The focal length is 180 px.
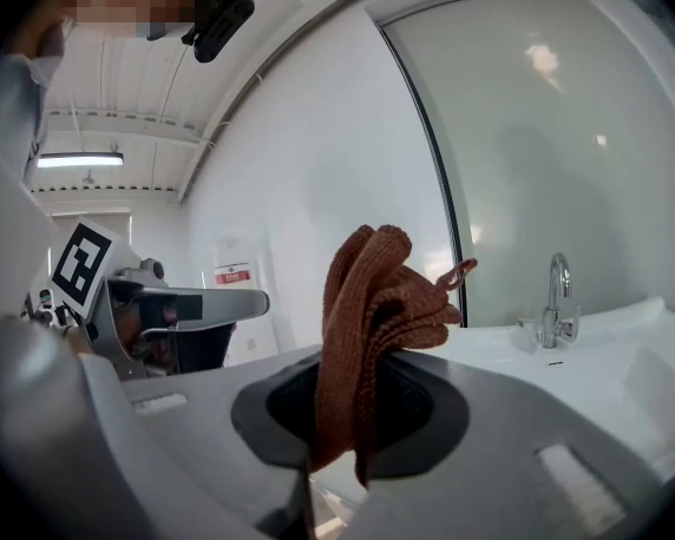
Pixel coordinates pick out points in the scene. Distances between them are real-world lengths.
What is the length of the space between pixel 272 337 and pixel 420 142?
49.29 inches

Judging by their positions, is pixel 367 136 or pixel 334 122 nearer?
pixel 367 136

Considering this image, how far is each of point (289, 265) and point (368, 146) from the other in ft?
2.285

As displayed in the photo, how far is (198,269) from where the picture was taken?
2381 mm

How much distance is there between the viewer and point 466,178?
0.531 metres

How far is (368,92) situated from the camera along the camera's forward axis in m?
0.550

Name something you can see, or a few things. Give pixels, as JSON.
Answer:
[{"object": "crumpled red-brown cloth", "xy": [375, 304]}, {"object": "chrome faucet", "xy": [555, 297]}]

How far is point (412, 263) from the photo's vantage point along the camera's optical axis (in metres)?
0.564

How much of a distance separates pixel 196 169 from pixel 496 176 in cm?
357.3

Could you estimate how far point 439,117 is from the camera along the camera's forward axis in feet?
1.749

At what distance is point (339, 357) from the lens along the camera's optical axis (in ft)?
0.237

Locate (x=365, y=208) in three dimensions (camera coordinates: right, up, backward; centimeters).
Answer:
(10.4, 23.5, -64.3)

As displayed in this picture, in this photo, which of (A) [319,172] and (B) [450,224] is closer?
(B) [450,224]

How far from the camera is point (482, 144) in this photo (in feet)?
1.524

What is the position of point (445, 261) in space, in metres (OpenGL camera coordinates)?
(0.337, 0.024, -0.499)

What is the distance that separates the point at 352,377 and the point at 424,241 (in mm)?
553

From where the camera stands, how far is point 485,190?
1.632ft
